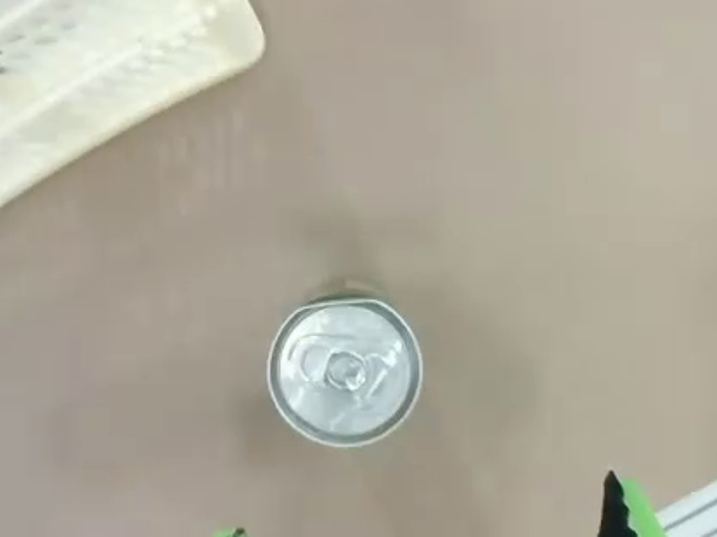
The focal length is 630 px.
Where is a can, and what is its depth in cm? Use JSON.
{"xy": [345, 369], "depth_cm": 21.0}
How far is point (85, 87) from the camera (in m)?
0.234
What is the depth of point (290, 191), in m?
0.325
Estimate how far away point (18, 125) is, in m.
0.232
